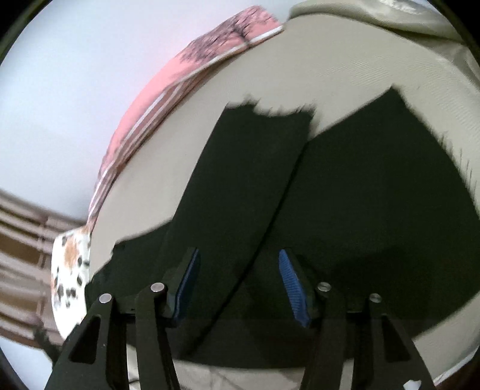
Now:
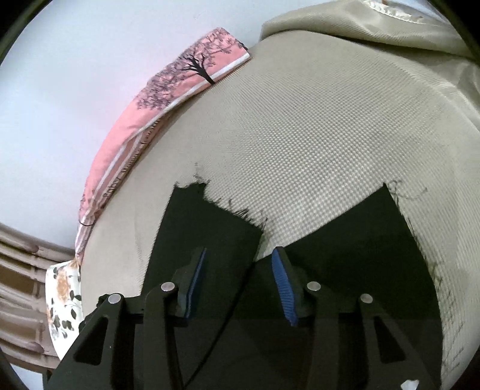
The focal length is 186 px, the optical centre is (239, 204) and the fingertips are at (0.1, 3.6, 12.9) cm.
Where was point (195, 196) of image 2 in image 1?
[244, 117]
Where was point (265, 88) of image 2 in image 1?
[298, 49]
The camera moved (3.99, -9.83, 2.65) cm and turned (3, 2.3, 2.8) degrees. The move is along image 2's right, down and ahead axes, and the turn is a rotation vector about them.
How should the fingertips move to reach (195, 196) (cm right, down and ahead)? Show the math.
In image 1: (244, 117)
Lens distortion: too large to triangulate
Estimated depth ≈ 19.8 cm
Right of the camera = (x - centre x) × depth / focal length = (195 - 239) × 19.8 / 186 = -4.7 cm
Down from the camera = (y - centre y) × depth / focal length = (196 - 204) × 19.8 / 186 = -0.9 cm
From the fingertips = (right, down, depth) - fingertips = (-4.7, -0.9, 19.8) - (0.1, 3.6, 12.9) = (-4.8, -4.5, 6.9) cm
Between the fingers? no
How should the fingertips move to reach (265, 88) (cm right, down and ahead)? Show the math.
In image 1: (298, 49)
Lens distortion: too large to triangulate
Estimated depth ≈ 18.8 cm
Right of the camera ≈ 3.1 cm
Down from the camera ≈ -13.7 cm
From the fingertips = (right, down, depth) - fingertips = (3.1, -13.7, 18.8) - (0.1, 3.6, 12.9) = (3.0, -17.3, 5.9) cm
Between the fingers? no
